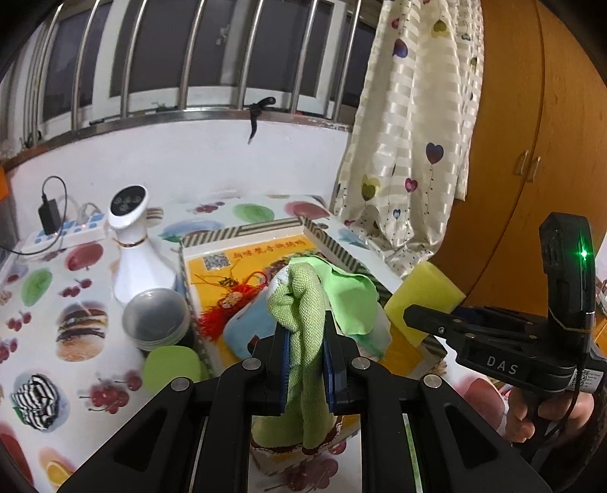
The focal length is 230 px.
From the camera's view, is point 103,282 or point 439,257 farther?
point 439,257

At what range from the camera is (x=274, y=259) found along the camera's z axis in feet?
1.17

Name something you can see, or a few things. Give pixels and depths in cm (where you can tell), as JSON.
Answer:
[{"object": "power strip", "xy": [65, 231]}, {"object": "black-and-white striped cloth", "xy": [36, 398]}, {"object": "shallow box", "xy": [336, 253], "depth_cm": 36.7}, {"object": "yellow sponge", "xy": [425, 296], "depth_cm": 16.4}, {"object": "green towel", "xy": [304, 315], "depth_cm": 9.4}, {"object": "round lidded container", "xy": [156, 319], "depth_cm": 17.6}]

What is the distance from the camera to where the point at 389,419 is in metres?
0.05

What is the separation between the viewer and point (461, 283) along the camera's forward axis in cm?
81.2

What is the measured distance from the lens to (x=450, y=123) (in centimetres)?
47.6

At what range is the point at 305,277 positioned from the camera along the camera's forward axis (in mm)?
99

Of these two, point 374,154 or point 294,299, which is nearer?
point 294,299

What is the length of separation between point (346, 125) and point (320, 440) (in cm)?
71.5

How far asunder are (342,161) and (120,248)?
0.64 metres

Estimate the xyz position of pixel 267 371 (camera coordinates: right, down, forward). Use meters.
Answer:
(-0.012, 0.040, 0.074)

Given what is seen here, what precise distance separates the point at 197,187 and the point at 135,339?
442 mm

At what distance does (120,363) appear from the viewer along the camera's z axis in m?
0.17

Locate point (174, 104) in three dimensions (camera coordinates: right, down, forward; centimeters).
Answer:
(-30.0, -36.0, 40.1)

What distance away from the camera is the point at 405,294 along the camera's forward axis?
0.17 meters

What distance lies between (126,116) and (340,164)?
1.993 ft

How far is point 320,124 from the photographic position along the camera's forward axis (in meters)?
0.57

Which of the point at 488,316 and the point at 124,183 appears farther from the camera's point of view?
the point at 124,183
